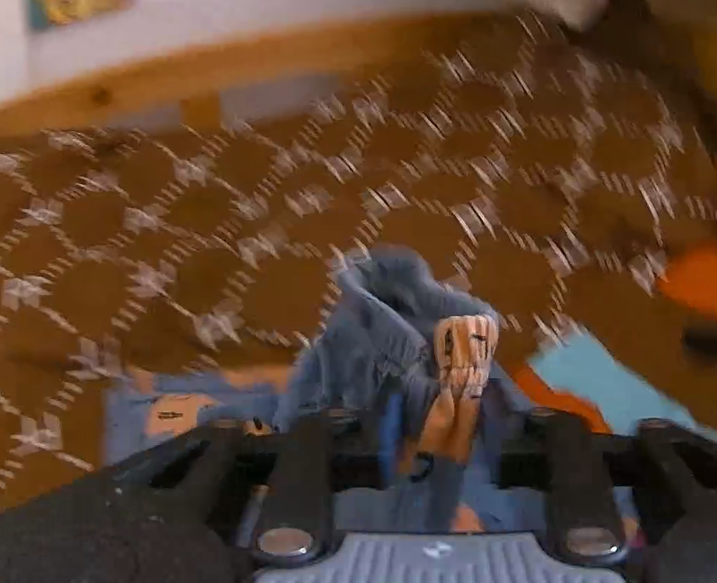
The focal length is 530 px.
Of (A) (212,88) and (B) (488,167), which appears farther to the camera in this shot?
(A) (212,88)

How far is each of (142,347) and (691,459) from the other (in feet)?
1.098

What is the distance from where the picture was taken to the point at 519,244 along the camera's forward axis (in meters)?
0.372

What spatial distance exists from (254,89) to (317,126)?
9.0 centimetres

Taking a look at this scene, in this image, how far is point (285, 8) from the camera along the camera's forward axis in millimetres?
565

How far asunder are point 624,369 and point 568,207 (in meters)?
0.143

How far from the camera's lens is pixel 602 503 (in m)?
0.065

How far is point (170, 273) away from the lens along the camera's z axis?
0.374 metres

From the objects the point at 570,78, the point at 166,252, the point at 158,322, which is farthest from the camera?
the point at 570,78

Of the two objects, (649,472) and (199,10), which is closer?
(649,472)

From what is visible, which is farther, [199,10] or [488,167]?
[199,10]

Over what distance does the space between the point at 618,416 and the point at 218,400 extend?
8.86 inches

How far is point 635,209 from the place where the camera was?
346 mm

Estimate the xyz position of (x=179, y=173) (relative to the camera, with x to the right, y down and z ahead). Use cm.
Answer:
(-17.5, -11.0, 47.5)

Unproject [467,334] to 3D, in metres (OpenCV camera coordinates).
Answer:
(0.028, 0.011, 0.132)

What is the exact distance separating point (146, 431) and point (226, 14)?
49.1 centimetres

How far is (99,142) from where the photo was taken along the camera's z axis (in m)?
0.458

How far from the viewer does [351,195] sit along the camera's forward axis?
42.8 cm

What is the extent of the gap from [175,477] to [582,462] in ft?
0.225

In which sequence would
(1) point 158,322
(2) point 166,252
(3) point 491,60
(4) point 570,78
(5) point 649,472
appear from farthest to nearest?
(3) point 491,60 > (4) point 570,78 > (2) point 166,252 > (1) point 158,322 > (5) point 649,472

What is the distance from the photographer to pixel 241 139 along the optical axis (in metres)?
0.514

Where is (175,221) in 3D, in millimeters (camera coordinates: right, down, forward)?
(-164, -60, 443)

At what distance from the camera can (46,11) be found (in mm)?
456
